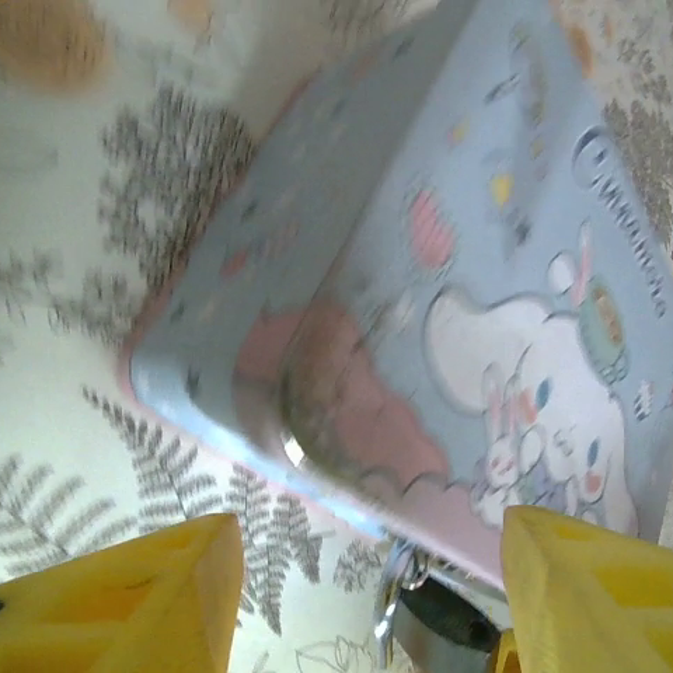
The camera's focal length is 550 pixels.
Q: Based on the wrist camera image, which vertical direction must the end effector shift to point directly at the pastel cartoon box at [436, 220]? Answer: up
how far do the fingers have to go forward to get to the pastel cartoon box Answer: approx. 3.7 cm
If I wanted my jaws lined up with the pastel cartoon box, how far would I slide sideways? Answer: right by 1.3 cm
